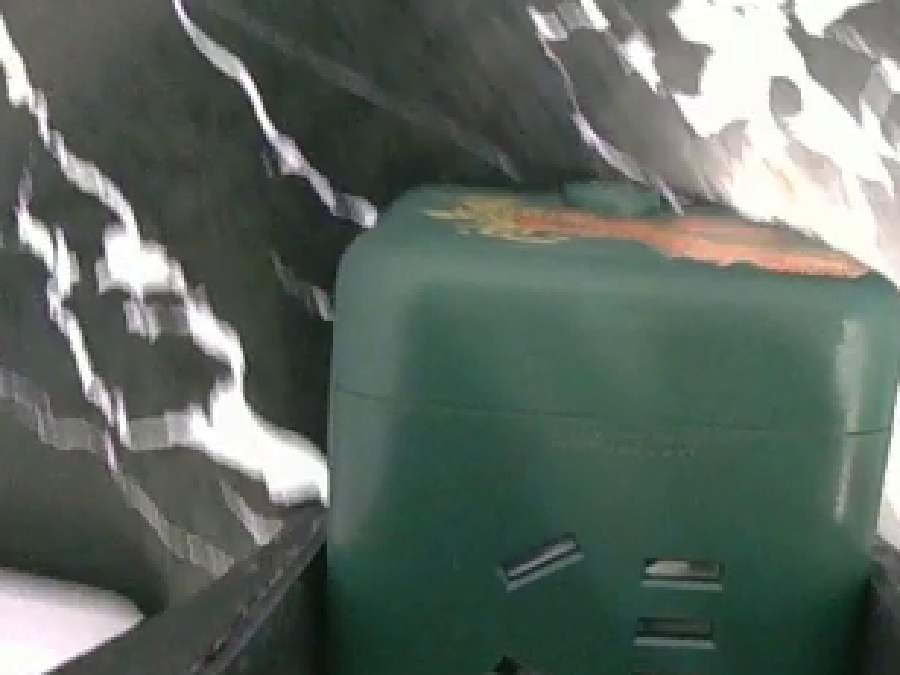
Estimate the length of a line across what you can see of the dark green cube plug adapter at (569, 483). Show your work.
True span ≈ 5.3 cm
Edges: (334, 475), (877, 495)
Apparent span = √((877 - 334)² + (495 - 475)²) = 543 px
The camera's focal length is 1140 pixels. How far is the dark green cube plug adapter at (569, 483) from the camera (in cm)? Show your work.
Distance = focal length × true span / apparent span = 1140 × 5.3 / 543 = 11.1 cm
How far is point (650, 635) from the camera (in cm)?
11.5
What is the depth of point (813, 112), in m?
0.175
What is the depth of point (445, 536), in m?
0.110
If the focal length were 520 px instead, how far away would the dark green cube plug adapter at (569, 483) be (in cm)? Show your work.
Distance = focal length × true span / apparent span = 520 × 5.3 / 543 = 5.1 cm
